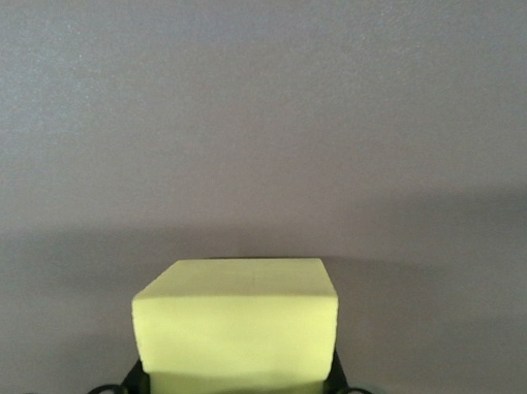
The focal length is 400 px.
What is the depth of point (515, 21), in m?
0.17
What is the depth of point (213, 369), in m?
0.12
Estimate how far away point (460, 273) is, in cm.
18.7
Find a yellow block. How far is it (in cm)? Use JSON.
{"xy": [236, 334], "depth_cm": 11.9}
